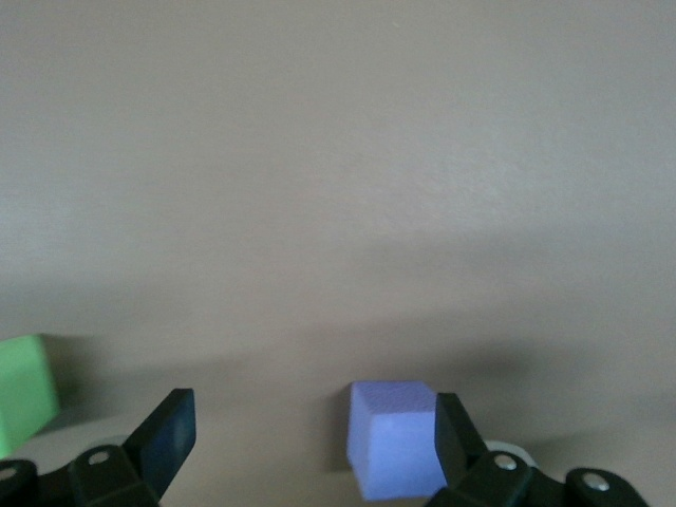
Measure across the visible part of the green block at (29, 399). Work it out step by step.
Physical span ≈ 6.5 cm
Endpoints: (29, 336), (29, 437)
Span in pixels = 437 − 336 = 101 px
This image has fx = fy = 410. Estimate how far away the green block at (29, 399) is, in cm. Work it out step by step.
Depth = focal length × physical span ÷ span in pixels = 410 × 6.5 ÷ 101 = 26.4 cm
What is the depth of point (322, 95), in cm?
31.1
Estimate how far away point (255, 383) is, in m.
0.314
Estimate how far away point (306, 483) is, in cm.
32.7
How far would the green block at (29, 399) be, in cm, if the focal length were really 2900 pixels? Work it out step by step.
Depth = focal length × physical span ÷ span in pixels = 2900 × 6.5 ÷ 101 = 186.6 cm
